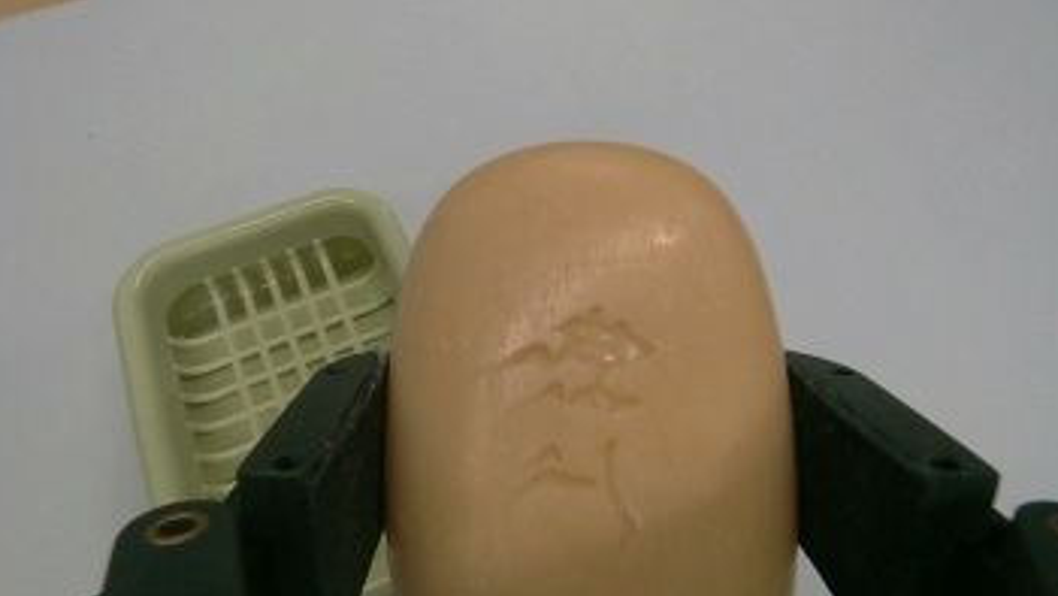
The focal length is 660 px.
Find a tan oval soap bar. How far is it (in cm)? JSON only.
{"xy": [593, 464], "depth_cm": 7.6}
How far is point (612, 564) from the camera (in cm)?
7.4
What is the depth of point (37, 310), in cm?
22.0
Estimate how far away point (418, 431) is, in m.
0.08
